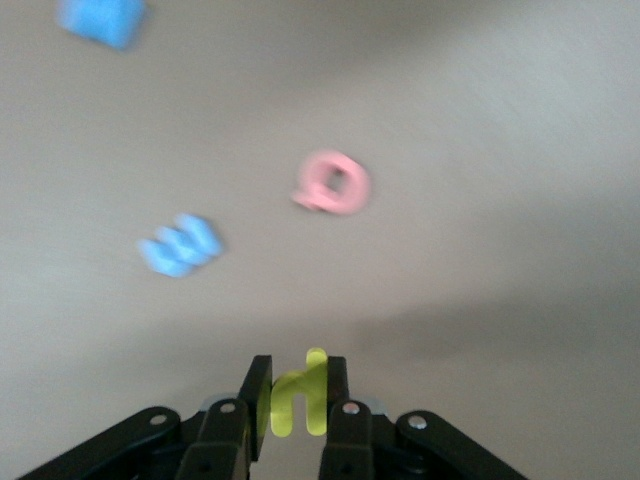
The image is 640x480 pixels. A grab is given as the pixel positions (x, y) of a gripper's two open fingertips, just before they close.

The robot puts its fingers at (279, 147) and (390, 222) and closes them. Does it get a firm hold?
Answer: Yes

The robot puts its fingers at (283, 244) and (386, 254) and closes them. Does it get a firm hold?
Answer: No

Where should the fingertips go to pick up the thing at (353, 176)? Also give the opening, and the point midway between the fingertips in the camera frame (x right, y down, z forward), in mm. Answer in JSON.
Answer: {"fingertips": [[314, 149], [352, 221]], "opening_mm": 47, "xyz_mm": [6, -34, 224]}

